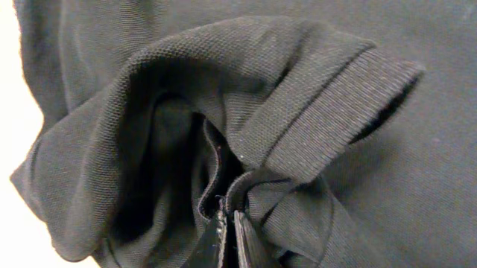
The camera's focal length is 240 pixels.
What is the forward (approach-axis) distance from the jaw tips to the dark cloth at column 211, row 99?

0.9 cm

